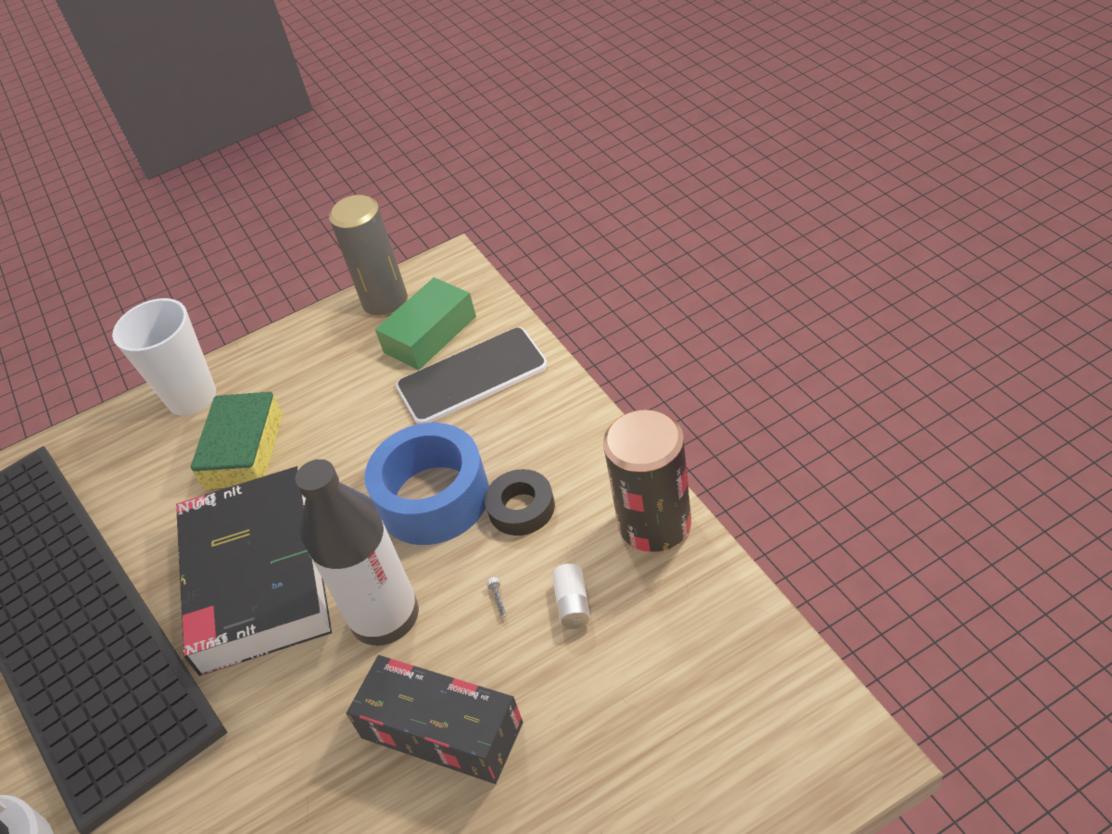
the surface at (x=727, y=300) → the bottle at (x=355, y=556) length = 140cm
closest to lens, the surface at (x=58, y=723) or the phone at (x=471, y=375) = the surface at (x=58, y=723)
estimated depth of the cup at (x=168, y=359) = 111cm
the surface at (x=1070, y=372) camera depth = 188cm
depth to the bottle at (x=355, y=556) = 86cm
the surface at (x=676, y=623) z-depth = 92cm
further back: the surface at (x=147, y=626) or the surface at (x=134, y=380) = the surface at (x=134, y=380)
